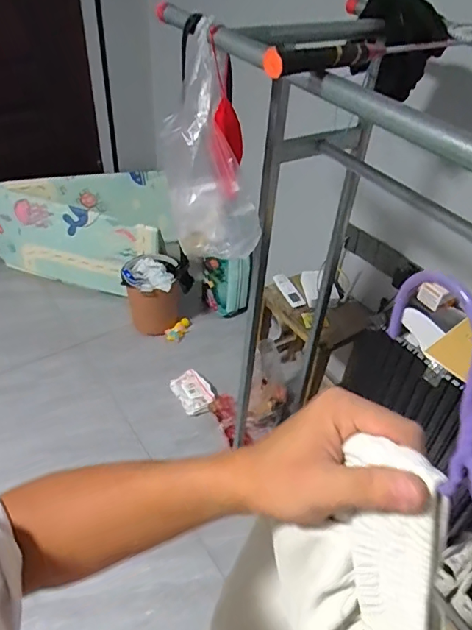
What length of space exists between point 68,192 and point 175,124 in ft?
6.001

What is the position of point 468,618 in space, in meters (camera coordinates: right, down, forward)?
(0.655, 0.854, 1.371)

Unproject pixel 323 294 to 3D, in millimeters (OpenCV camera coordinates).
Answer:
(262, -60, 1452)

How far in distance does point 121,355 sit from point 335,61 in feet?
5.723

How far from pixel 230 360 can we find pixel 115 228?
2.648 ft

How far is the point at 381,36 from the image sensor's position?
3.068 ft

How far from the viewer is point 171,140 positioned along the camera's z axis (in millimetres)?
915

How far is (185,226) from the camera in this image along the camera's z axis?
3.212 feet

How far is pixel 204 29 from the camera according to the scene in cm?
83.9

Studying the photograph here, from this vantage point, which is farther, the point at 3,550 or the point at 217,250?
the point at 217,250

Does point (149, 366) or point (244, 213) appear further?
point (149, 366)

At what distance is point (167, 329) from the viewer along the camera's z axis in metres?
2.222

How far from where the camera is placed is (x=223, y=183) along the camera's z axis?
933 mm

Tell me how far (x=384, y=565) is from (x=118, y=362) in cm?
197.6

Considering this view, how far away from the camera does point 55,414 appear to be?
1902mm

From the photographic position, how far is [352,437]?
286 mm

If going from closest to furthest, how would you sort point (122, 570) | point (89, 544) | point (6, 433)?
point (89, 544) → point (122, 570) → point (6, 433)

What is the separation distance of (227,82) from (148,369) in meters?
1.425

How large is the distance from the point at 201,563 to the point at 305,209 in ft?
3.933

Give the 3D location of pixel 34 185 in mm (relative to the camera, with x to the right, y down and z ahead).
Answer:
(-1027, -659, 2487)

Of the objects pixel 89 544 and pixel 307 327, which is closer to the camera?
pixel 89 544

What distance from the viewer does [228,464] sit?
1.069ft

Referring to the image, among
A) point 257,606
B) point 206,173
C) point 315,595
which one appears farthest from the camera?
point 206,173
